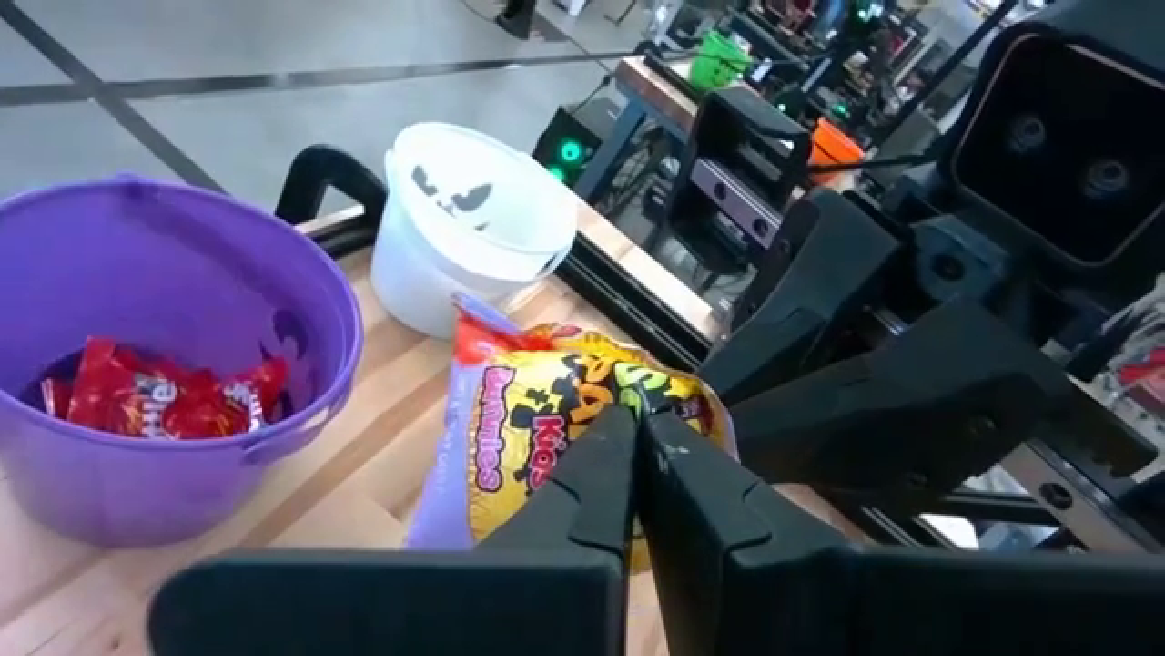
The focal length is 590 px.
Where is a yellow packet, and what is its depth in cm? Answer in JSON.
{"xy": [516, 423], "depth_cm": 11.3}
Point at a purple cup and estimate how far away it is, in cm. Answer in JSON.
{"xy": [155, 489], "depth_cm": 22.5}
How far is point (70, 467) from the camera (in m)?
0.210
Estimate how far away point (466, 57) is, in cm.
335.3
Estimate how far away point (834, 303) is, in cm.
14.2
